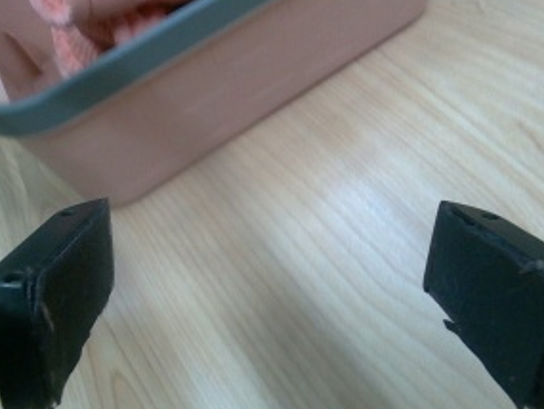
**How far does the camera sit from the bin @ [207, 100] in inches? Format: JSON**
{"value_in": 8.0}

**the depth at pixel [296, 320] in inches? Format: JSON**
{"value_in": 7.1}

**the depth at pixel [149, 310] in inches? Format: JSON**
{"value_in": 7.6}

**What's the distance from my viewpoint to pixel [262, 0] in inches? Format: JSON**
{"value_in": 6.9}

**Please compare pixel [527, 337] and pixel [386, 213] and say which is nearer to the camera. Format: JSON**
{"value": "pixel [527, 337]"}

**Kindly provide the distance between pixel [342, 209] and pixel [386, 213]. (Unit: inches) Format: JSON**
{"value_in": 0.8}

